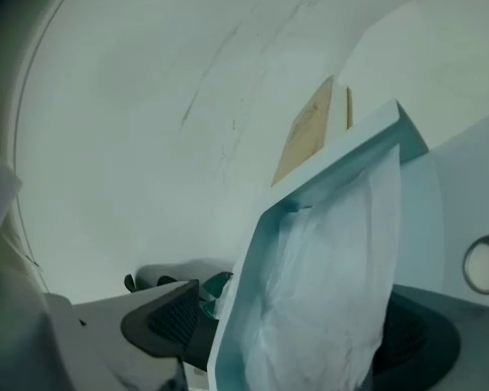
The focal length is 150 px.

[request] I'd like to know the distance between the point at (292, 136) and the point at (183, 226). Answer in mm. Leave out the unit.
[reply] 432
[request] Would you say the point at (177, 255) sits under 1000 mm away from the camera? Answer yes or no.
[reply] Yes.
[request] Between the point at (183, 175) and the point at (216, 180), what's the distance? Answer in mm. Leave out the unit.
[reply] 100
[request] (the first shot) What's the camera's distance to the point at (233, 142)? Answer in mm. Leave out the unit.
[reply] 427
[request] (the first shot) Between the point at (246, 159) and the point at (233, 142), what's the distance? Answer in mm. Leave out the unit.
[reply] 56
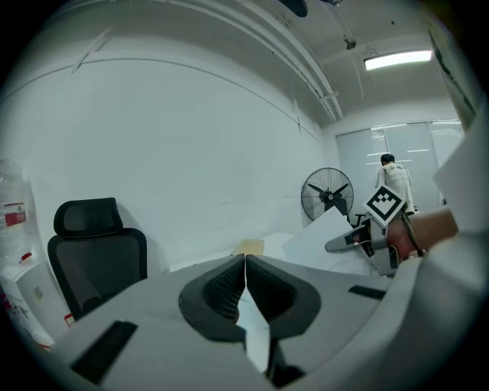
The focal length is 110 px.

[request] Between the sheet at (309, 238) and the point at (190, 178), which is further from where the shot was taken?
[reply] point at (190, 178)
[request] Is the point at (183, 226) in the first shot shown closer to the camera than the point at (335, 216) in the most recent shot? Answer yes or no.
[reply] No.
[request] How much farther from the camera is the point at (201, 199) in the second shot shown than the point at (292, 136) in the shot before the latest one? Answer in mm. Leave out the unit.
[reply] 393
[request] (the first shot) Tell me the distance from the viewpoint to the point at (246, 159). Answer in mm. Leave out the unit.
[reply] 437
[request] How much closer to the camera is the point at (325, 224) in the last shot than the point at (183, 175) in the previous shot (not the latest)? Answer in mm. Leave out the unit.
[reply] 186
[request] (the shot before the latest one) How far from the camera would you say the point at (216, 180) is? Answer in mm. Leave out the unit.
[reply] 460
